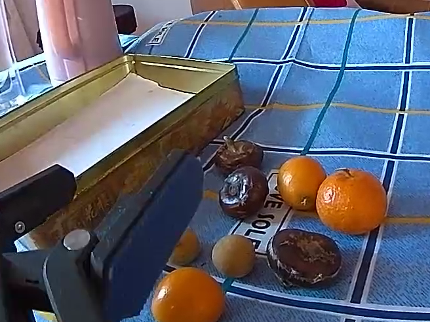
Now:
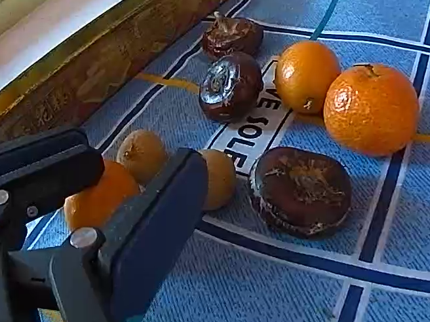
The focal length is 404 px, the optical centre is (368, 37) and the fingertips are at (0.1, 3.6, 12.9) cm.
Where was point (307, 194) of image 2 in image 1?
[309, 256]
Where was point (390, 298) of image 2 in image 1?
out of view
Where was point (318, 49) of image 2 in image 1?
[308, 162]
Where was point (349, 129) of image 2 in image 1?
[336, 214]
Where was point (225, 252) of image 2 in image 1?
[252, 305]
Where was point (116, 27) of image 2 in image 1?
[143, 149]
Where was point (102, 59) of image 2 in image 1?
[136, 172]
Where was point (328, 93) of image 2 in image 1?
[318, 191]
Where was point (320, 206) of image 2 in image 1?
[319, 264]
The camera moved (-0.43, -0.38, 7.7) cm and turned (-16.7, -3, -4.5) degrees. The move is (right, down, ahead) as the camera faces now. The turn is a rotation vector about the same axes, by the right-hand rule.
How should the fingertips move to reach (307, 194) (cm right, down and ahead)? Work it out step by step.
Same point in image 1: (309, 256)
Lens distortion: too large to triangulate
Depth: about 14.2 cm
Right of the camera: about -2.3 cm
Down from the camera: about 5.9 cm
Offset = (right, down, depth) - fingertips = (-2.3, 5.9, 14.2) - (0.1, 3.6, 12.9) = (-2.4, 2.3, 1.3) cm
Between the fingers? no
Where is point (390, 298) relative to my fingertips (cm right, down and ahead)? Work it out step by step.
Same point in image 1: out of view, so can't triangulate
Depth: about 12.9 cm
Right of the camera: about 0.8 cm
Down from the camera: about 9.8 cm
Offset = (right, down, depth) - fingertips = (0.8, 9.8, 12.9) - (0.1, 3.6, 12.9) = (0.7, 6.2, 0.0) cm
Between the fingers? no
